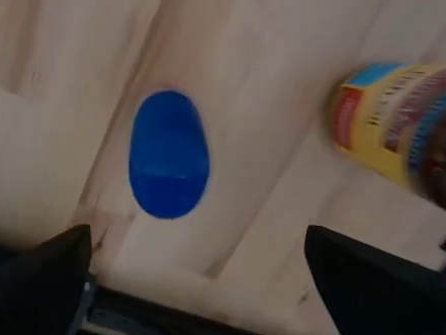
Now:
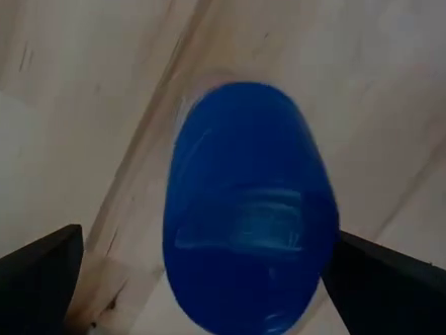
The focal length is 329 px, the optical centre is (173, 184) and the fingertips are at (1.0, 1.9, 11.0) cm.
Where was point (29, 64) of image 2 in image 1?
[39, 75]
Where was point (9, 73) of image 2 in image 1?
[25, 82]
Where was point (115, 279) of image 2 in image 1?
[102, 225]
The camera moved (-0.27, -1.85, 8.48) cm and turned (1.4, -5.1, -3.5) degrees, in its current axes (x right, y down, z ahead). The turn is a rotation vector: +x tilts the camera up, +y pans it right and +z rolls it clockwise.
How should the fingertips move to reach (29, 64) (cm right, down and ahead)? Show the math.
Same point in image 1: (39, 75)
Lens distortion: small
Without the rotation = (39, 75) rotated by (-1.4, 5.1, 3.5) degrees = (79, 80)
Disparity in x = 79 − 29 = 50 px
Pixels from centre = 79 − 173 = -94 px
Depth = (focal length × move right − pixels from centre × move ahead) ÷ disparity = (329 × (-0.27) − (-94) × 8.48) ÷ 50 = (-88.83 − (-797.12)) ÷ 50 = 708.29 ÷ 50 = 14.2 cm
Right of the camera = (x − centre x) × depth ÷ focal length = (29 − 173) × 14.2 ÷ 329 = -6.2 cm
Down from the camera = (y − centre y) × depth ÷ focal length = (64 − 184) × 14.2 ÷ 329 = -5.2 cm
Offset = (right, down, depth) − fingertips = (-6.2, -5.2, 14.2) − (1.0, 1.9, 11.0) = (-7.2, -7.1, 3.2) cm
Between the fingers? no
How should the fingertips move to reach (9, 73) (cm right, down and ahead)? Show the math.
Same point in image 1: (25, 82)
Lens distortion: small
Without the rotation = (25, 82) rotated by (-1.4, 5.1, 3.5) degrees = (66, 86)
Disparity in x = 66 − 9 = 57 px
Pixels from centre = 66 − 173 = -107 px
Depth = (focal length × move right − pixels from centre × move ahead) ÷ disparity = (329 × (-0.27) − (-107) × 8.48) ÷ 57 = (-88.83 − (-907.36)) ÷ 57 = 818.53 ÷ 57 = 14.4 cm
Right of the camera = (x − centre x) × depth ÷ focal length = (9 − 173) × 14.4 ÷ 329 = -7.2 cm
Down from the camera = (y − centre y) × depth ÷ focal length = (73 − 184) × 14.4 ÷ 329 = -4.9 cm
Offset = (right, down, depth) − fingertips = (-7.2, -4.9, 14.4) − (1.0, 1.9, 11.0) = (-8.2, -6.8, 3.4) cm
Between the fingers? no
